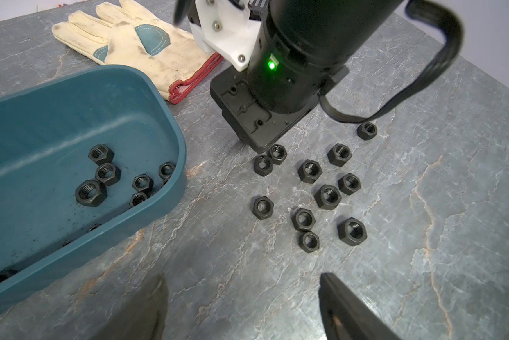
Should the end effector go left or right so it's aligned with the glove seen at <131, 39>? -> left
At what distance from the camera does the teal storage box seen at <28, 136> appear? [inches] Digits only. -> 8.3
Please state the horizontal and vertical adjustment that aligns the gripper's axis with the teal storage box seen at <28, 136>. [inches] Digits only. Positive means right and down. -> [-9.0, -1.0]
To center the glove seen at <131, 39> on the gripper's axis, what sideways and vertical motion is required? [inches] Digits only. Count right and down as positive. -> [-6.6, -4.8]
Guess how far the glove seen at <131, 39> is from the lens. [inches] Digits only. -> 11.7
